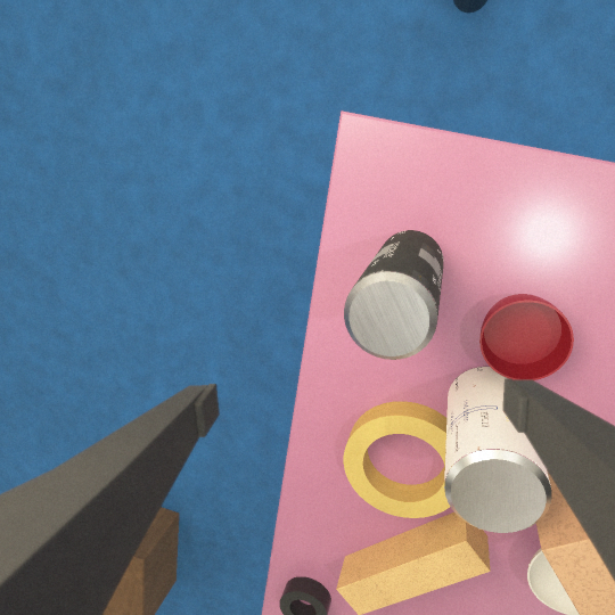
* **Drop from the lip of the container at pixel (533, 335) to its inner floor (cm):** 2.2 cm
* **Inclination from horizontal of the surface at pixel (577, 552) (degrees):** 0°
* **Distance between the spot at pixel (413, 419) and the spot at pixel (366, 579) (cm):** 18.4 cm
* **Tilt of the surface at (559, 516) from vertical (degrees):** 0°
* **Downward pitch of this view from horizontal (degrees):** 63°
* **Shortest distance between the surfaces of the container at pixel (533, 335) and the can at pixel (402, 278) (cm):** 4.5 cm
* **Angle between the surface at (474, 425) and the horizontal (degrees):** 90°
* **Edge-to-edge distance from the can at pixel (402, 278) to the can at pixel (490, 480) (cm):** 8.0 cm
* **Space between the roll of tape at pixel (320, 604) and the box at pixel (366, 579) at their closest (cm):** 5.3 cm
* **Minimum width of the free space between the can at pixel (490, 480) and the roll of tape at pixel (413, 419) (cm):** 0.7 cm
